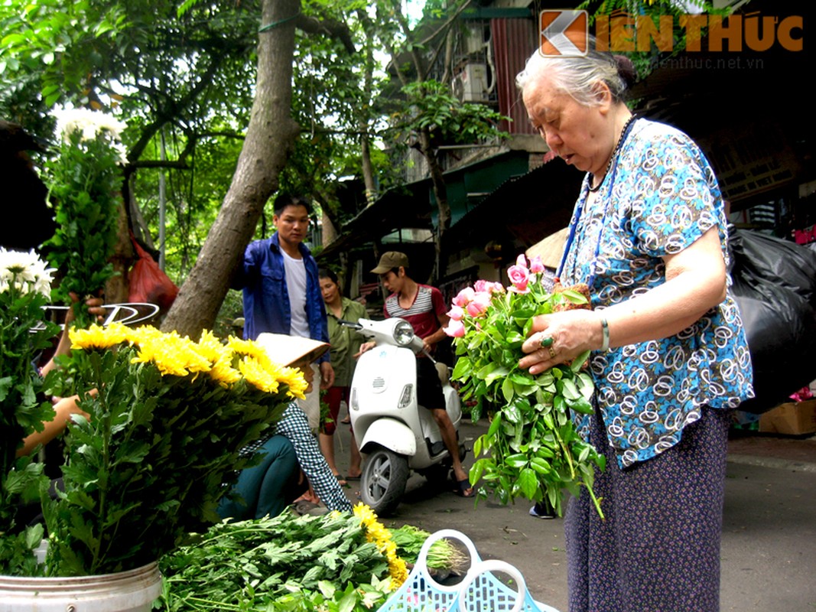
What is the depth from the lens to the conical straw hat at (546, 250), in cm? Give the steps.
Edges: (525, 254), (568, 228)
Real size across the view ≈ 20.3 cm
Apparent size = √((568 − 525)² + (254 − 228)²) = 50 px
Focal length ≈ 750 px
Distance = focal length × real size / apparent size = 750 × 20.3 / 50 = 304.5 cm
